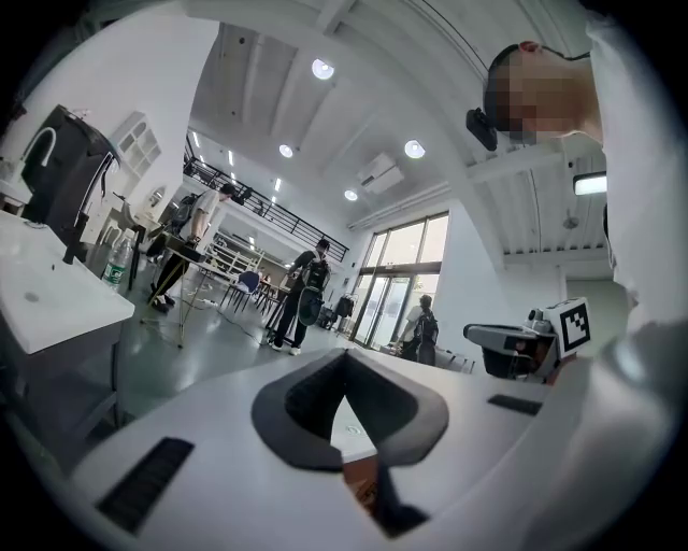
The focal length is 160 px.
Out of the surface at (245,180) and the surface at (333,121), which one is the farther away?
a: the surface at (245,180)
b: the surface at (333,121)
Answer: a: the surface at (245,180)
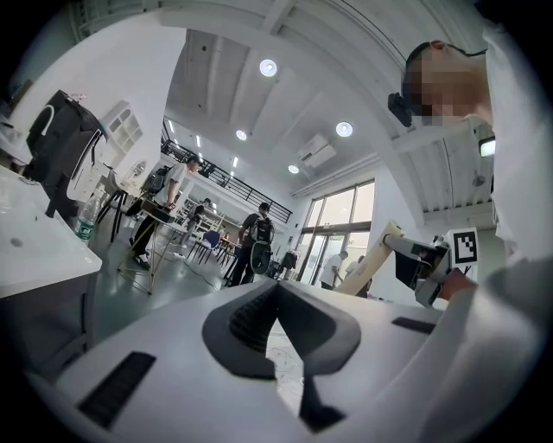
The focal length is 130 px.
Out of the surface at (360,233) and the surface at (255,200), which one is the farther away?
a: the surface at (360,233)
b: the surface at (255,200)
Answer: b: the surface at (255,200)
